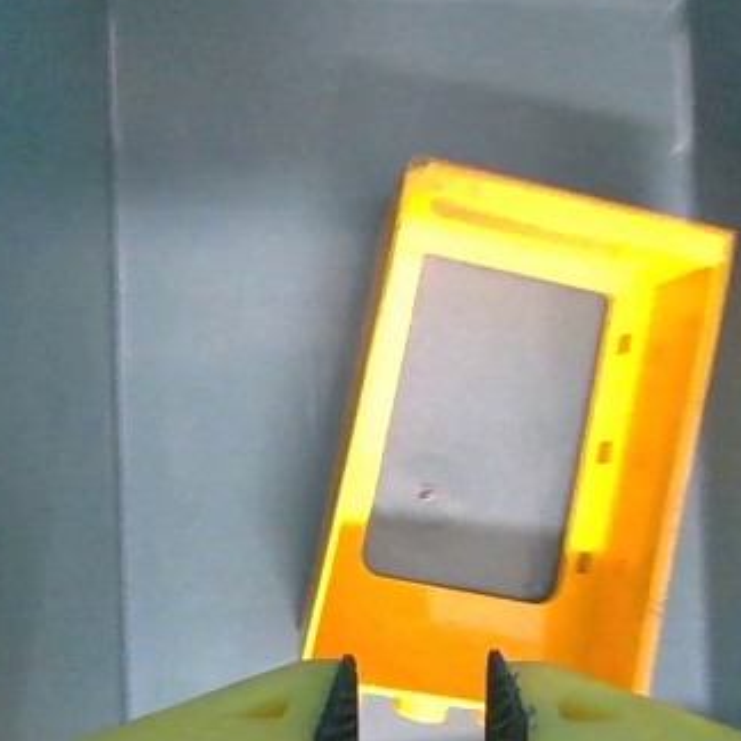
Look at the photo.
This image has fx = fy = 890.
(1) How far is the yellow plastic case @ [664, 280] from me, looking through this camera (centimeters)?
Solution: Its depth is about 19.0 centimeters.
